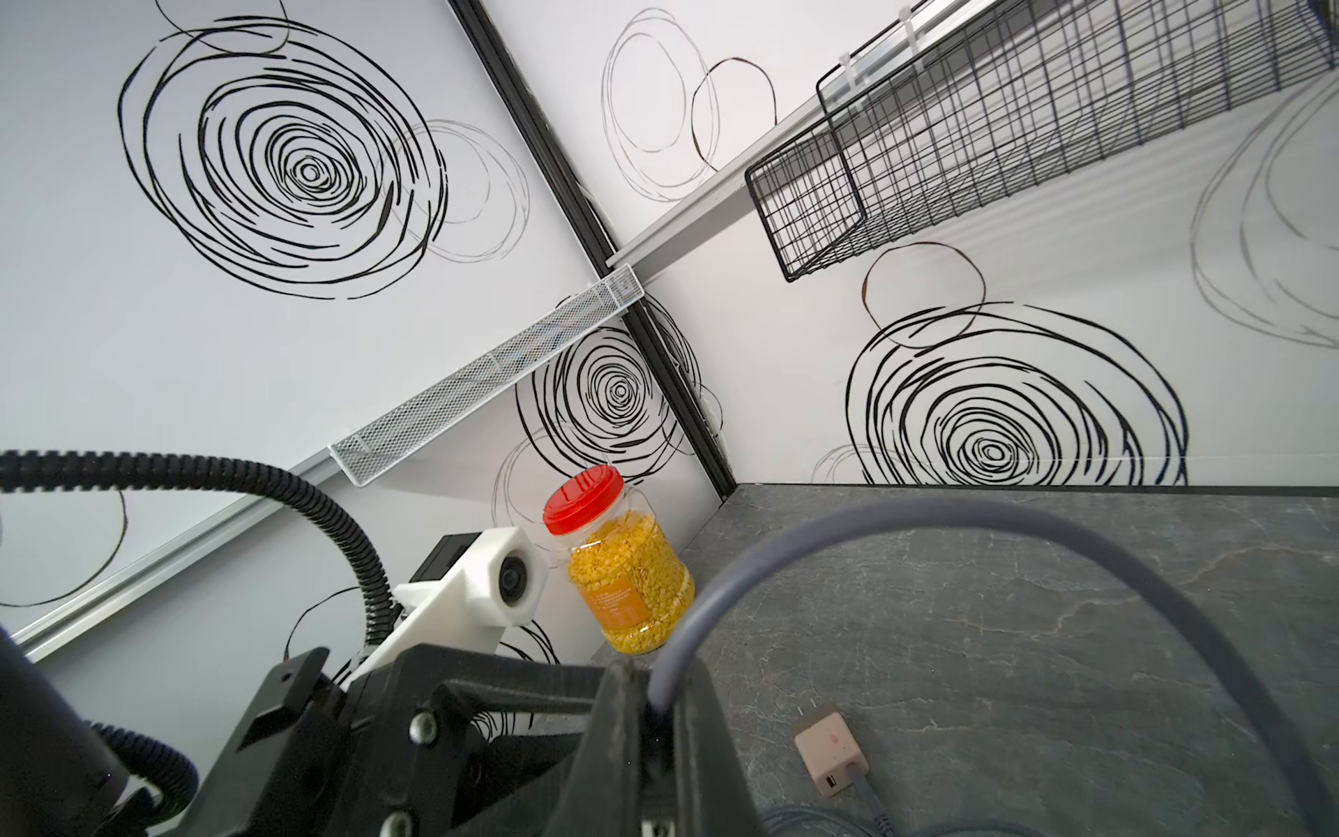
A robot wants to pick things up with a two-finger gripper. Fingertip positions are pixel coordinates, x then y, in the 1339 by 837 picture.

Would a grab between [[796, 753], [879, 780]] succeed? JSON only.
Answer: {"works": true}

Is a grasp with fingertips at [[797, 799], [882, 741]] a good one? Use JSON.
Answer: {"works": true}

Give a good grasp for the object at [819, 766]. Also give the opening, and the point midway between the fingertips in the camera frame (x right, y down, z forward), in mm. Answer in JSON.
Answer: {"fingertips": [[802, 787], [874, 747]], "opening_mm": 61, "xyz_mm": [138, 247, 353]}

